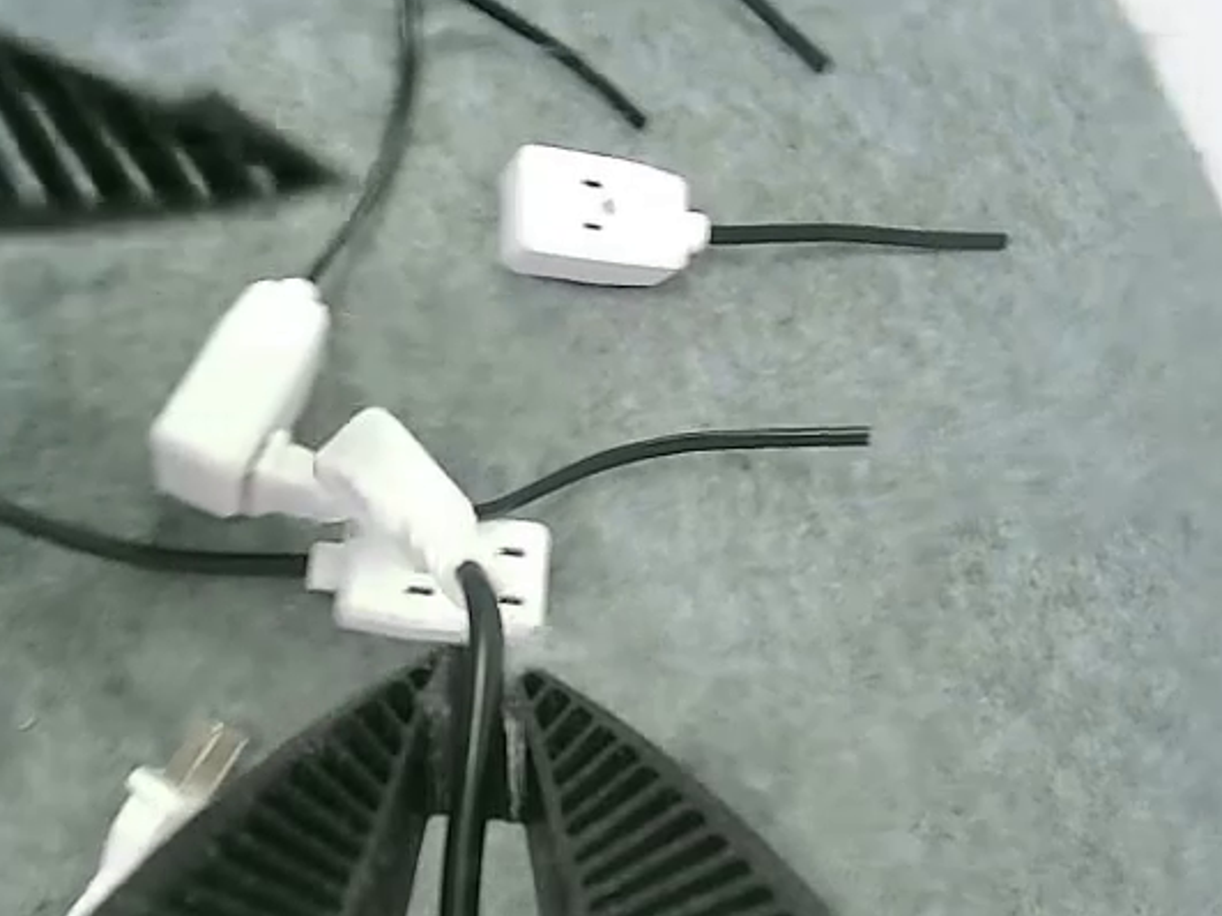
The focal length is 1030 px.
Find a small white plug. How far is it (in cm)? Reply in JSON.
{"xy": [245, 387], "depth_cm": 22.7}
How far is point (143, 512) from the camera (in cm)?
24.3
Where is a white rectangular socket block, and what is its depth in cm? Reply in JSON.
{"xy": [392, 597], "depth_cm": 24.3}
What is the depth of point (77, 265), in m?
0.247
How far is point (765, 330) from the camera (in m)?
0.317
